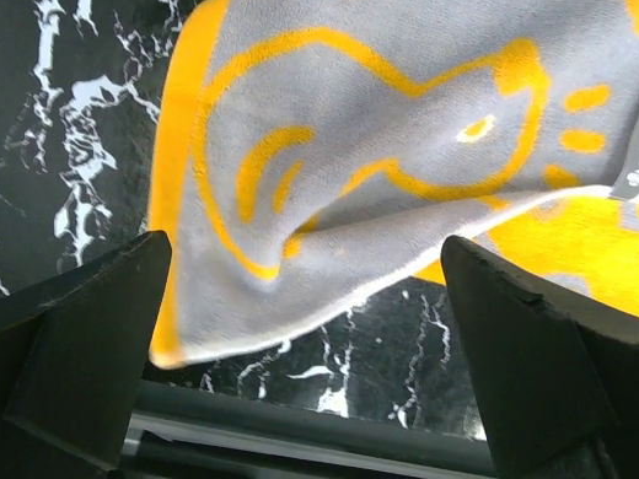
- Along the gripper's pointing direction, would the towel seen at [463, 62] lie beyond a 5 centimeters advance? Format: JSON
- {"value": true}
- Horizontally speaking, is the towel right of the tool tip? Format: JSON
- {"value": true}
